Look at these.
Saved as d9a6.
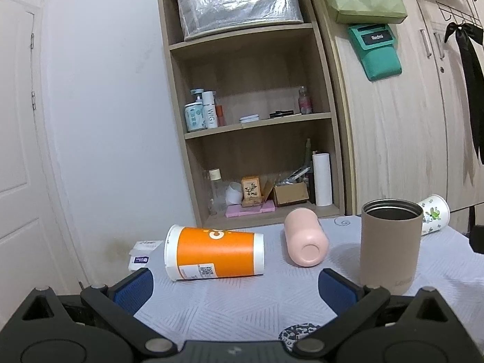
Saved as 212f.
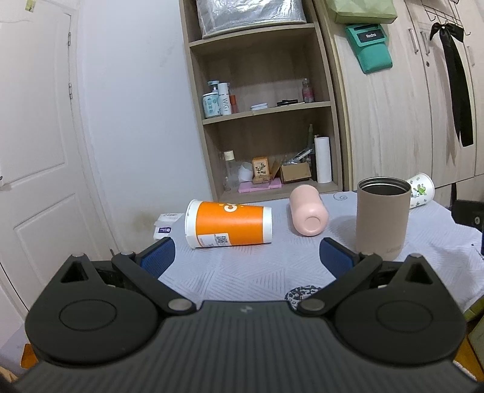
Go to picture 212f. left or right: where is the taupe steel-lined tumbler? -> right
